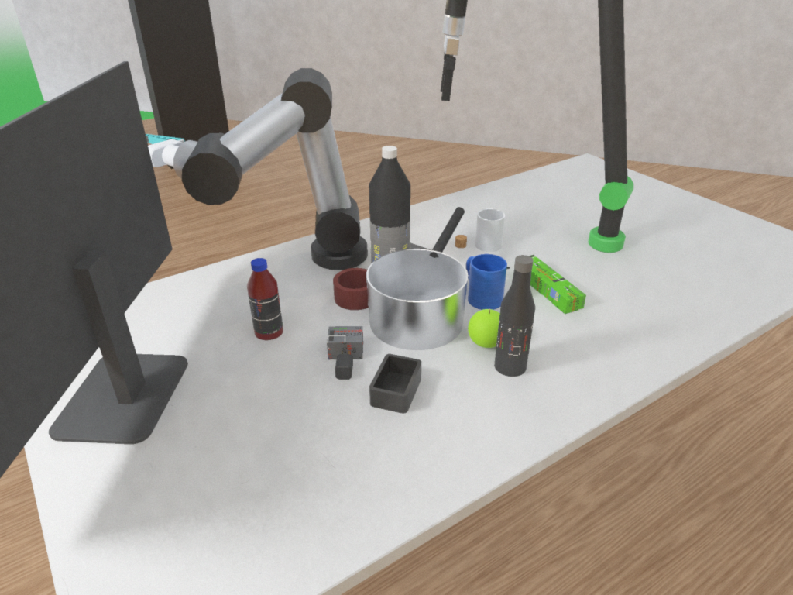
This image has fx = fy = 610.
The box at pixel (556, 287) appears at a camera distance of 4.3ft.
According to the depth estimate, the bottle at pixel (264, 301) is 3.8ft from the camera.
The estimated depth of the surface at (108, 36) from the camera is 16.6ft.
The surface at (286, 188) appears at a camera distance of 12.9ft.
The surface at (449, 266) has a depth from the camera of 4.2ft.
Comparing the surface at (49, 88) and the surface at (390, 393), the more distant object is the surface at (49, 88).
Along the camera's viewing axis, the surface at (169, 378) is 3.6ft out.
